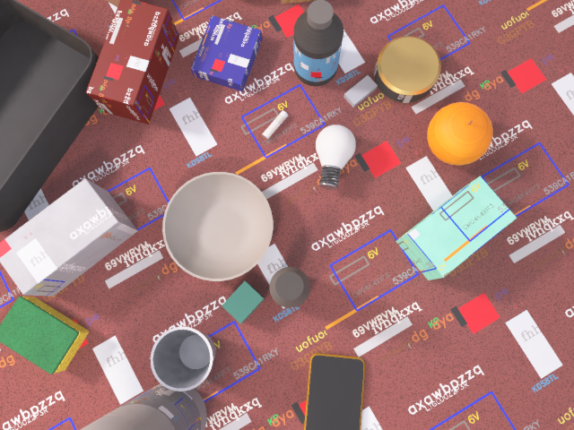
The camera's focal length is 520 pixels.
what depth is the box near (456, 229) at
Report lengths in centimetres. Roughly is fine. 61 centimeters
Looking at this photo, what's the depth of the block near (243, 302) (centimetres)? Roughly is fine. 64 centimeters
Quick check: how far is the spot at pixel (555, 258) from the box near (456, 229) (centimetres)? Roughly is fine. 17 centimeters
